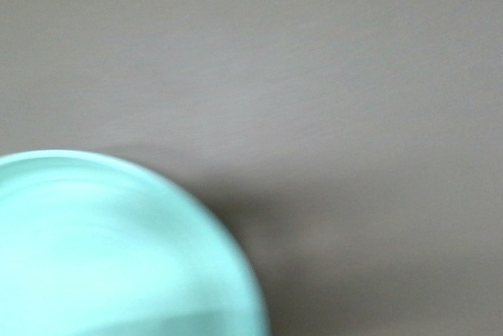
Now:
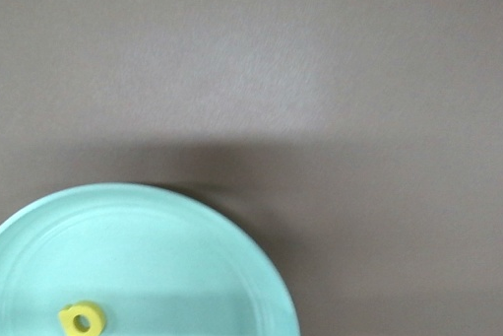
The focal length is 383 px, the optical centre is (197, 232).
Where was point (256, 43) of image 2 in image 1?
out of view
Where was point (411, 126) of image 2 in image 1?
[316, 31]
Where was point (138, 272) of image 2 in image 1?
[69, 257]
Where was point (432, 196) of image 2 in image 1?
[362, 100]
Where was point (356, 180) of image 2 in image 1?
[275, 103]
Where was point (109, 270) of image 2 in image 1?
[39, 262]
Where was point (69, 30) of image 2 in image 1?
out of view
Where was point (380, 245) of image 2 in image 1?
[322, 168]
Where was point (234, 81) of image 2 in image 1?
[120, 31]
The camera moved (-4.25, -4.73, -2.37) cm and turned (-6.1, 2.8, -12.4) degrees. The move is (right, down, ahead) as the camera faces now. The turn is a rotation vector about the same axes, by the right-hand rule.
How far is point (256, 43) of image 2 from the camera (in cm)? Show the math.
Same point in image 1: out of view, so can't triangulate
Depth by eye ≈ 19.5 cm
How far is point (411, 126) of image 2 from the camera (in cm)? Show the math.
Same point in image 1: (316, 31)
Lens distortion: small
With the camera's turn undone = (316, 31) rotated by (6.1, -2.8, 12.4) degrees = (349, 11)
Shift in y = 11 - 126 = -115 px
Pixels from centre = 11 - 232 = -221 px
Depth = (focal length · move down - pixels from centre · move ahead) / shift = (383 · (-4.73) - (-221) · (-2.37)) / (-115) = (-1811.59 - 523.77) / (-115) = -2335.36 / (-115) = 20.3 cm
